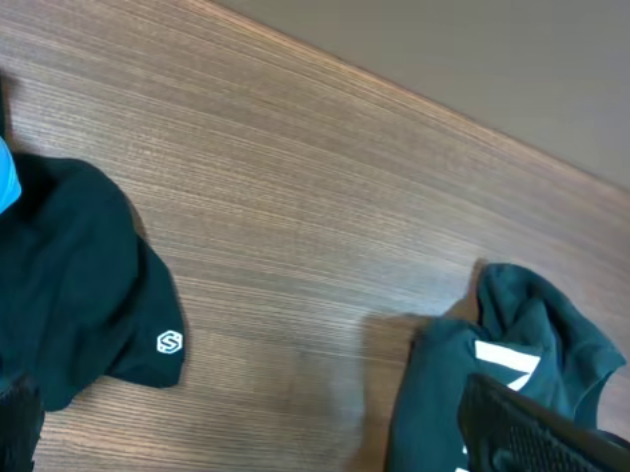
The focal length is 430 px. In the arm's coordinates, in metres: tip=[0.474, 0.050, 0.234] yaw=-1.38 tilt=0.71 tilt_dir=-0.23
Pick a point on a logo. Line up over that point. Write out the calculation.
Logo: pixel (168, 342)
Going straight down, the gripper lands at: (145, 341)
Error right in the image ≈ 0.016 m
Error up in the image ≈ 0.000 m
Image right, in the arm's axes = (cos(yaw), sin(yaw)) = (cos(-1.38), sin(-1.38)) = (0.190, -0.982)
Image up, in the arm's axes = (-sin(yaw), cos(yaw)) = (0.982, 0.190)
Move = error right × image right + error up × image up = 0.016 × (0.190, -0.982) + 0.000 × (0.982, 0.190) = (0.003, -0.016) m
Goal = tip + move = (0.474, 0.050) + (0.003, -0.016) = (0.477, 0.034) m
Distance to move = √(0.003² + (-0.016)²) = 0.016 m
Lined up already (within 0.02 m)? 0.016 < 0.02, so yes
